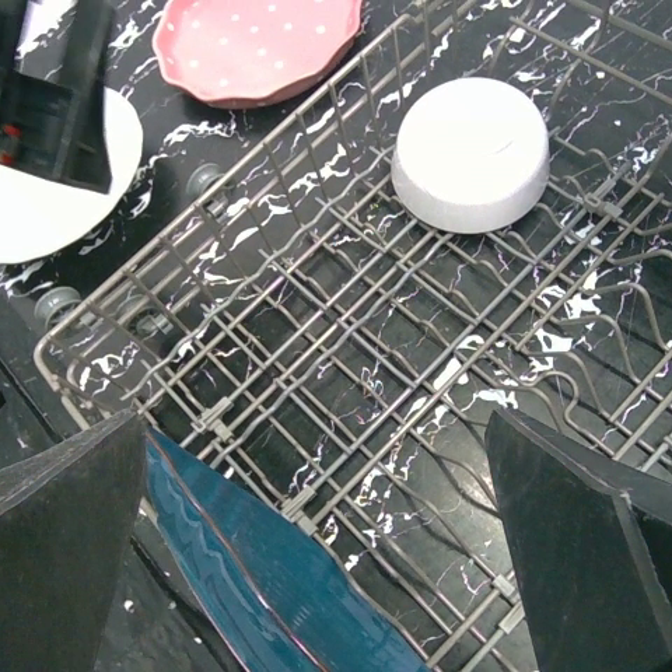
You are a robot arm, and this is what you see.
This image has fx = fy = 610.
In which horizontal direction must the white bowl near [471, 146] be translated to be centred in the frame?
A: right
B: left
B
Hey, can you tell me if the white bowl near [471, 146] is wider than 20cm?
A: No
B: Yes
A
